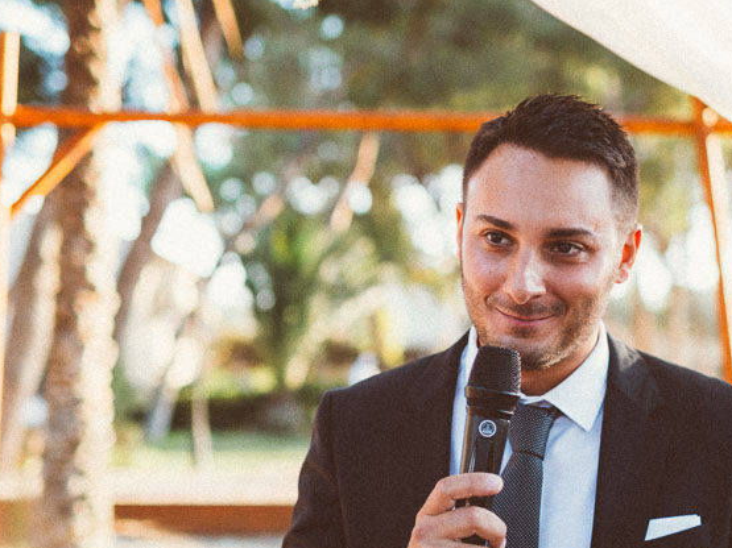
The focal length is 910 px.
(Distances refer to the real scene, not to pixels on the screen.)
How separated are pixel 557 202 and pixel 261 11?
40.1ft

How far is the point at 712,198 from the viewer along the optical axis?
13.6 feet

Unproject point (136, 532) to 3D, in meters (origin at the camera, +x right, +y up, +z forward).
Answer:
(-2.93, -3.32, 11.39)

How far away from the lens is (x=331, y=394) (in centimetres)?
239

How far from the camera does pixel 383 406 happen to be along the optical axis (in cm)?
234

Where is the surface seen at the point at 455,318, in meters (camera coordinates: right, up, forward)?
(3.95, -1.97, 39.72)

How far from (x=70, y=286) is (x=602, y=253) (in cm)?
568

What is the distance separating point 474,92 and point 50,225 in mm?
6443

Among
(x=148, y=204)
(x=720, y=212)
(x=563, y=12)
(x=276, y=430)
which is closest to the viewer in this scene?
(x=563, y=12)

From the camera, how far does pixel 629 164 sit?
96.8 inches

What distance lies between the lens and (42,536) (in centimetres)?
731

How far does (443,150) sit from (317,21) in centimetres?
597

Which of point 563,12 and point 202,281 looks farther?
point 202,281

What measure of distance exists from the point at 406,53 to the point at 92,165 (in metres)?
7.27

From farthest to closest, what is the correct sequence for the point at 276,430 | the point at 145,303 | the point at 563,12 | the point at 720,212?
the point at 145,303, the point at 276,430, the point at 720,212, the point at 563,12

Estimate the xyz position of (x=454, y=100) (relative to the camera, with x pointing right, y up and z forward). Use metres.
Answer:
(1.29, 2.49, 13.36)

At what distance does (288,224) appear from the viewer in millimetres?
19235

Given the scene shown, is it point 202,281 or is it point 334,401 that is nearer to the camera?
point 334,401

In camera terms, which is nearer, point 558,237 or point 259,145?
point 558,237

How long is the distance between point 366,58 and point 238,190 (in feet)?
29.1

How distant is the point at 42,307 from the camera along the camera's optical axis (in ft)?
29.1

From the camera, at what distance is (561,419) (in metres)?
2.25

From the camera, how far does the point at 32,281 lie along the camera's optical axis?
9029 millimetres
